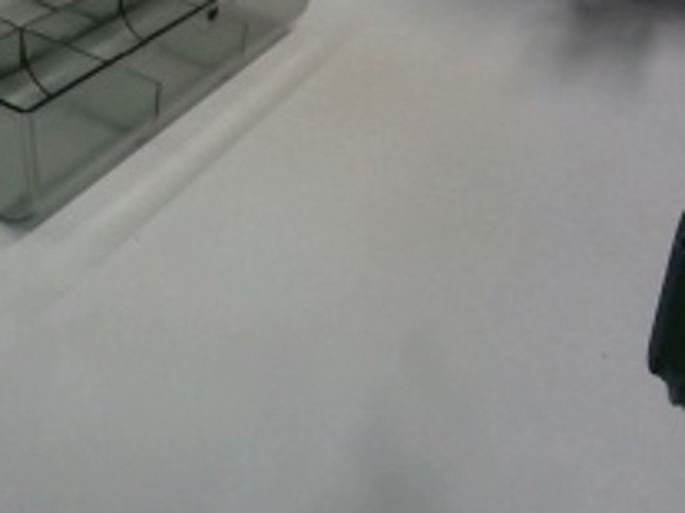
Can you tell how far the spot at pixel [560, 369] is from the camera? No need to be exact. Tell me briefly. Depth: 21cm.
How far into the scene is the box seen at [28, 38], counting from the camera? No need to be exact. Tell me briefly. Approximately 24cm.
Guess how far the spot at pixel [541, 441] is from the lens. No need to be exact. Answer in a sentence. The camera is 19cm from the spot at pixel [541, 441].
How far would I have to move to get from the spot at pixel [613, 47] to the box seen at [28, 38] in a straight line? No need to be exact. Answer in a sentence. I'd say 29cm.
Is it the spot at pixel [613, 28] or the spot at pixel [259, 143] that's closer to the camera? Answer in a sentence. The spot at pixel [259, 143] is closest.
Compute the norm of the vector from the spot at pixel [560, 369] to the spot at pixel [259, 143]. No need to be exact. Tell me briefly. Close to 12cm.
